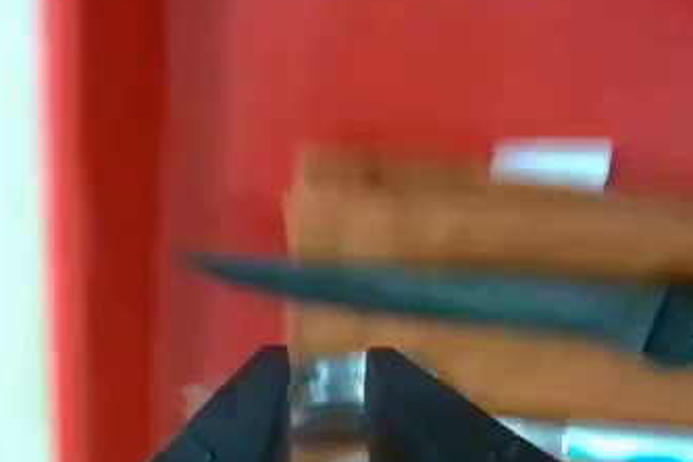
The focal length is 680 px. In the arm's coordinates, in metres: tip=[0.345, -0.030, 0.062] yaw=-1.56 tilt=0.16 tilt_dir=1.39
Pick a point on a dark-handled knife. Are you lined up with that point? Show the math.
Dark-handled knife: at (440, 298)
Where the gripper would land: (353, 288)
Offset right in the picture ≈ 0.019 m
Offset up in the picture ≈ 0.000 m
Picture right, in the arm's axes = (cos(yaw), sin(yaw)) = (cos(-1.56), sin(-1.56)) = (0.011, -1.000)
Picture up, in the arm's axes = (-sin(yaw), cos(yaw)) = (1.000, 0.011)
Move = offset right × picture right + offset up × picture up = 0.019 × (0.011, -1.000) + 0.000 × (1.000, 0.011) = (0.000, -0.019) m
Goal = tip + move = (0.345, -0.030) + (0.000, -0.019) = (0.345, -0.049) m
Distance to move = √(0.000² + (-0.019)²) = 0.019 m
Lined up (within 0.02 m)? 0.019 < 0.02, so yes
